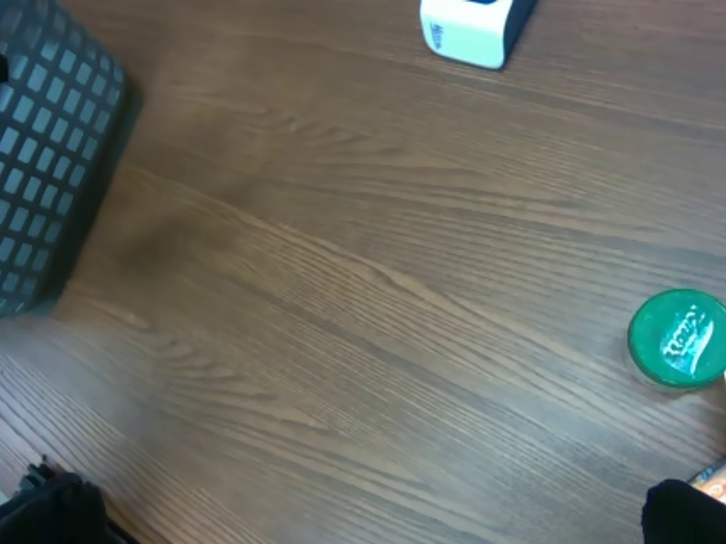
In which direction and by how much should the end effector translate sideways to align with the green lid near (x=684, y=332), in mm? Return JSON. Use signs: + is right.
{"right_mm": 197}

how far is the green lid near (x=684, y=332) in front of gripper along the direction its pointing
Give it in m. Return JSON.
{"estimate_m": 0.251}

